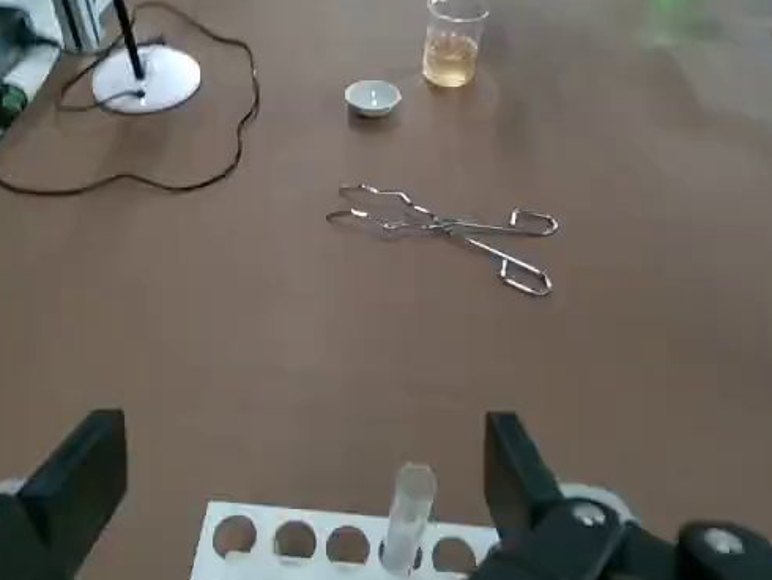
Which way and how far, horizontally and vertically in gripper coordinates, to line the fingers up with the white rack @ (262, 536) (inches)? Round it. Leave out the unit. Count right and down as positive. [-1, 5]
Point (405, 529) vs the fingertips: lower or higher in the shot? lower
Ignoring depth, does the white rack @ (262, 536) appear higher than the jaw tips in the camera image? no
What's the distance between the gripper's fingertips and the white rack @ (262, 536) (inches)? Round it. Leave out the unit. 8
